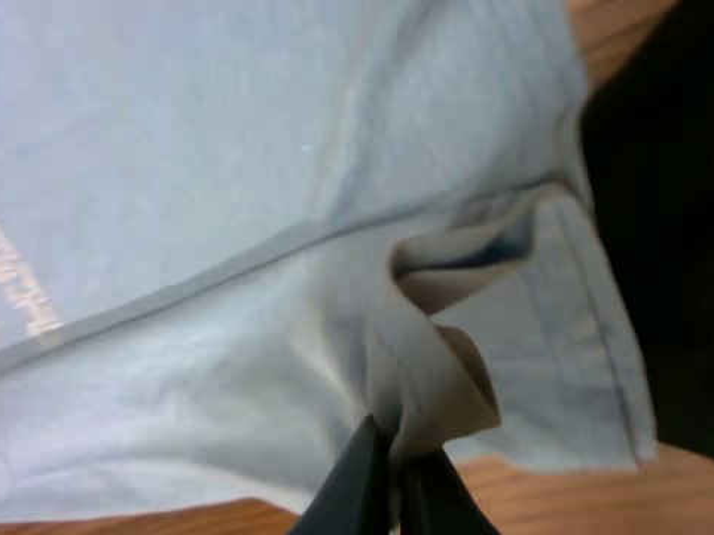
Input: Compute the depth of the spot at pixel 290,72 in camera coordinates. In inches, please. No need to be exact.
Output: approximately 6 in
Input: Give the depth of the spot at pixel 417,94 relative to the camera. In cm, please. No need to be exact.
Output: approximately 15 cm
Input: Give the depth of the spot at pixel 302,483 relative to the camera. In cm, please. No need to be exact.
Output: approximately 23 cm
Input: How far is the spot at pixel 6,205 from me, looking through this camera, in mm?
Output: approximately 228 mm
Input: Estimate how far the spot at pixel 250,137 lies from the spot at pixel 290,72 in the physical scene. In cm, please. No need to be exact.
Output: approximately 3 cm
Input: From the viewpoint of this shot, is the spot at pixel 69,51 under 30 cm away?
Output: yes
